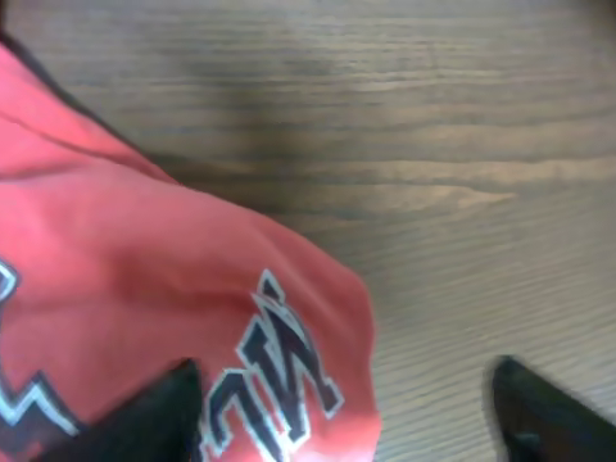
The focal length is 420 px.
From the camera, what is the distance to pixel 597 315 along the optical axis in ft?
0.79

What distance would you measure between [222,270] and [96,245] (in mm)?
48

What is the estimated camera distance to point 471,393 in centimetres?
21.3

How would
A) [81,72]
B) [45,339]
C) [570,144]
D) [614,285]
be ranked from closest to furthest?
1. [45,339]
2. [81,72]
3. [614,285]
4. [570,144]

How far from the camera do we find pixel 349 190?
0.23 meters

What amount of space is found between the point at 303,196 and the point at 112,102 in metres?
0.10

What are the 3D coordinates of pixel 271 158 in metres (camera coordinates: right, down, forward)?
(-0.019, -0.038, 0.224)

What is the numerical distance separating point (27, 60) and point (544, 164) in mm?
295

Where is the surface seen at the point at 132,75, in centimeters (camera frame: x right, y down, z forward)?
(-8.8, -7.9, 22.0)

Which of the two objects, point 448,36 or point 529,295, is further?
point 448,36

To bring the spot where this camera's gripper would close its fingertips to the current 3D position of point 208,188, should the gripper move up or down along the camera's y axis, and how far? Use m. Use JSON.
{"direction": "up", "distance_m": 0.055}

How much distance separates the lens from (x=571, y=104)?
277 millimetres

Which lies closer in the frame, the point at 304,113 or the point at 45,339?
the point at 45,339

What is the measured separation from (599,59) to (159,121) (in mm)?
314

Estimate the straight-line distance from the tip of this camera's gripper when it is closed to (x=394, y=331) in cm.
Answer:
12.6

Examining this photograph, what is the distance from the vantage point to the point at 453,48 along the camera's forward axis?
268mm

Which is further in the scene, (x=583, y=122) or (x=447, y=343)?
(x=583, y=122)

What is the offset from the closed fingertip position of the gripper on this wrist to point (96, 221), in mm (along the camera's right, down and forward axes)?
(-90, -38, 75)

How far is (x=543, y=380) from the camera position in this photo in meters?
0.08

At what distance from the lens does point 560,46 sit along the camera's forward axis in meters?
0.29

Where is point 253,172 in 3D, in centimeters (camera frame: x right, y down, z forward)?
(-2.8, -3.0, 22.0)

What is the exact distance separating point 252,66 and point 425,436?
0.22 m

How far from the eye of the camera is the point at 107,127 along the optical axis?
21.2 cm

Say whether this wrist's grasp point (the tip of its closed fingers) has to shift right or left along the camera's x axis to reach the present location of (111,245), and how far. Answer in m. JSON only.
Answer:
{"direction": "left", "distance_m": 0.084}

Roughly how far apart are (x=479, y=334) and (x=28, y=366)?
20.4 centimetres

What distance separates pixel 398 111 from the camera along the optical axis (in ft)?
0.81

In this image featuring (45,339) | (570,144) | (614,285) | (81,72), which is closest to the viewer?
(45,339)
